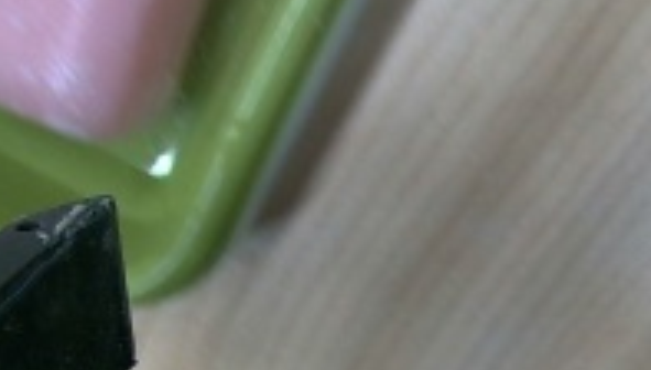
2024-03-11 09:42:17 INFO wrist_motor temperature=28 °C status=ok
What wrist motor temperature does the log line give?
The log line gives a wrist motor temperature of 28 °C.

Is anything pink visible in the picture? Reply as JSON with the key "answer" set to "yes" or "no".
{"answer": "yes"}

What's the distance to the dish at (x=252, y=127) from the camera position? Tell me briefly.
11.5 centimetres, roughly.

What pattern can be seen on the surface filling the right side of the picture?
wood-grain streaks

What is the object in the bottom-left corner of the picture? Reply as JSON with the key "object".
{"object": "gripper finger"}

